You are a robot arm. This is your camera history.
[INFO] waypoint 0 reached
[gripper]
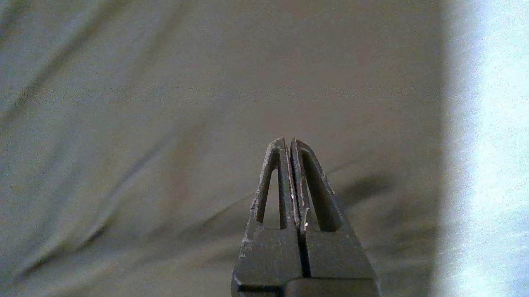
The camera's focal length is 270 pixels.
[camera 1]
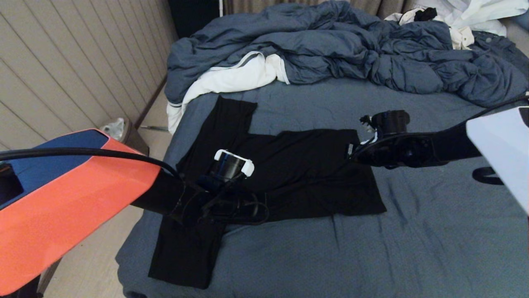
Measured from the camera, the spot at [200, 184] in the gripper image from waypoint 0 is 21 cm away.
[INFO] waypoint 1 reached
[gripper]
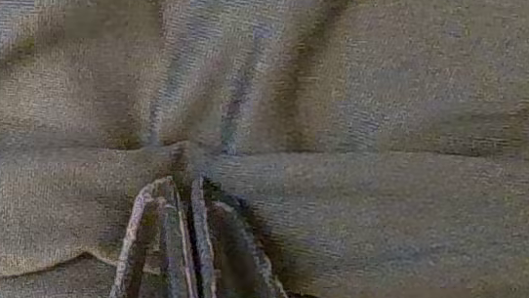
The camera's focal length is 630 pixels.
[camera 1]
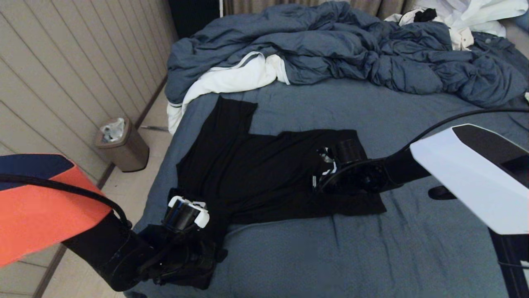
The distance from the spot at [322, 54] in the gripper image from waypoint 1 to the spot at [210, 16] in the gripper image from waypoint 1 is 2 cm.
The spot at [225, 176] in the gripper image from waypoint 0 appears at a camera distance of 20 cm.
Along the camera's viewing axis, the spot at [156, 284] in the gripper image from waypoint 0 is 22 cm out.
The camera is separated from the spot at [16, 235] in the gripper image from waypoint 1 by 11 cm.
